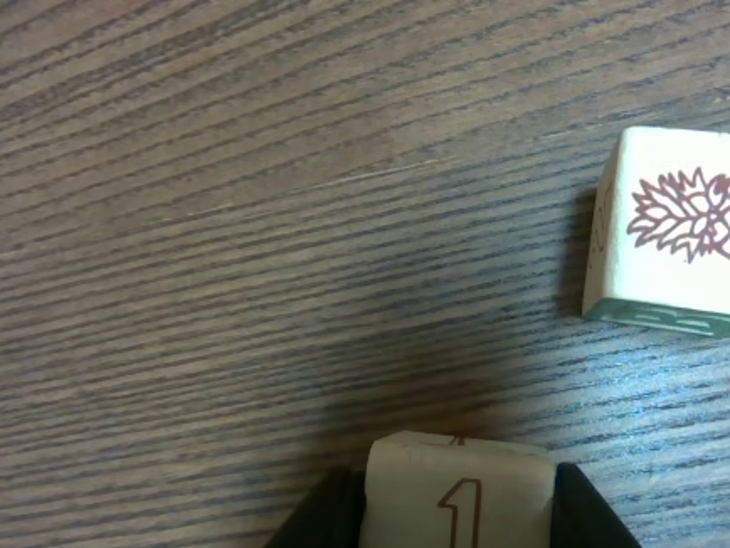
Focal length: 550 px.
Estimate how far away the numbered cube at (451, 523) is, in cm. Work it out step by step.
Actual size ≈ 2.8 cm
Edges: (365, 517), (549, 530)
Size in the image = sqrt((549 - 365)^2 + (530 - 517)^2) = 184 px
Depth = focal length * actual size / size in the image = 550 * 2.8 / 184 = 8.4 cm
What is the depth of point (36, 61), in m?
0.15
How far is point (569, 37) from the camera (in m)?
0.13
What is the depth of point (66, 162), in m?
0.14
